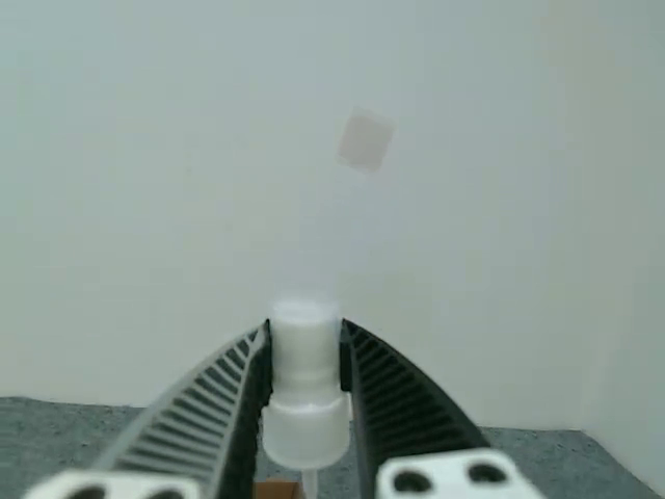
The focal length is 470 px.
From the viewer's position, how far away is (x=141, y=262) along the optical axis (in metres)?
0.52

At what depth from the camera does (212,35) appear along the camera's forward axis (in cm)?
47.2

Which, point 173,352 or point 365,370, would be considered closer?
point 365,370

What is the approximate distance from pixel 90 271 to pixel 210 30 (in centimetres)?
28.2

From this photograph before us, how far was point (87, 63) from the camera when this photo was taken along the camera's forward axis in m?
0.45

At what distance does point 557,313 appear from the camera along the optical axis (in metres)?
0.68

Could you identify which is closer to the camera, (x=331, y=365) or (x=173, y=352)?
(x=331, y=365)

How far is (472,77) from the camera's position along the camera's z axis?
1.804 feet

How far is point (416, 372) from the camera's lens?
0.10 metres

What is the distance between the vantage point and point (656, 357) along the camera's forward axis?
68.8 centimetres

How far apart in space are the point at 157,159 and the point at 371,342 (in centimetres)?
43.7

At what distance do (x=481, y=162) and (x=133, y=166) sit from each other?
40.5 centimetres

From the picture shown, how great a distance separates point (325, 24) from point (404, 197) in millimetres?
212

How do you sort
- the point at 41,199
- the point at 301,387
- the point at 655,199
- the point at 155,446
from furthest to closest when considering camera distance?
the point at 655,199 > the point at 41,199 > the point at 301,387 > the point at 155,446

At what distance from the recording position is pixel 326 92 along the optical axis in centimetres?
51.4

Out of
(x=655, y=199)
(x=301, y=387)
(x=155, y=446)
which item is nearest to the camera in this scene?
(x=155, y=446)

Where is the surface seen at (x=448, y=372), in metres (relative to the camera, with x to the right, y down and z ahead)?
(0.165, 0.168, 0.662)

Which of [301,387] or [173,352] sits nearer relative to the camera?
[301,387]

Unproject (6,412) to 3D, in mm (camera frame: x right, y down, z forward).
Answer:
(-336, 164, 484)

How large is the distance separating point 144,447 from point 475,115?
0.56 meters

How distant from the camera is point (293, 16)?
0.48m

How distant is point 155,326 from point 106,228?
12.5 cm

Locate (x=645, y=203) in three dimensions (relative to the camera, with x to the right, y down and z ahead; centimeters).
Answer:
(44.6, -7.1, 66.6)
